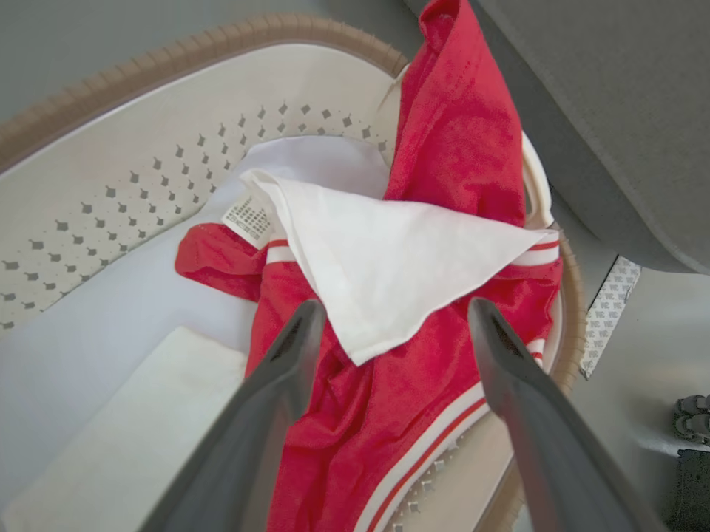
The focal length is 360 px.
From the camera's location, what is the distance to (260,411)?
0.238ft

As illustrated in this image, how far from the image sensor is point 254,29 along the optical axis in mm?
166

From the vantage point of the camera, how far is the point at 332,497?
163 millimetres

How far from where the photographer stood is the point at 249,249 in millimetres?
211

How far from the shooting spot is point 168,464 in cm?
19.2

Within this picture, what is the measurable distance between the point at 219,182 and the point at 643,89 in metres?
0.298

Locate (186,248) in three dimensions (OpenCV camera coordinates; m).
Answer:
(-0.097, -0.010, 0.218)

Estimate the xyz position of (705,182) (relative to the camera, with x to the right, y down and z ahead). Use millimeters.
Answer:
(262, -63, 242)

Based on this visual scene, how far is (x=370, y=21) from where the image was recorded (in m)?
0.382

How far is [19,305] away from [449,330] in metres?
0.202

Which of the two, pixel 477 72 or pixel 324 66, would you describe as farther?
pixel 324 66

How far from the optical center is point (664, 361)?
0.400 meters

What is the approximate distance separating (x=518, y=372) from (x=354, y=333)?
3.83 inches

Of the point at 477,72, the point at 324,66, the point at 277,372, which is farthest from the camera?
the point at 324,66

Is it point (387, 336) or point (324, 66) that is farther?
point (324, 66)

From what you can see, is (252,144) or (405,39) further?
(405,39)

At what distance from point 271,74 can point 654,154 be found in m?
0.279

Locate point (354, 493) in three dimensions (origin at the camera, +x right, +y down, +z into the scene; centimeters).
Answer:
(0.0, 10.7, 16.4)

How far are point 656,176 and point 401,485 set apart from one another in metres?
0.295

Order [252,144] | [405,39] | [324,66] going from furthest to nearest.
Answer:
[405,39], [252,144], [324,66]

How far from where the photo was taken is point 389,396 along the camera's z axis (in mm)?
166

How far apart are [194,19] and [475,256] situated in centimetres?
35.1

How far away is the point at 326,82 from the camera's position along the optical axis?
0.208 metres
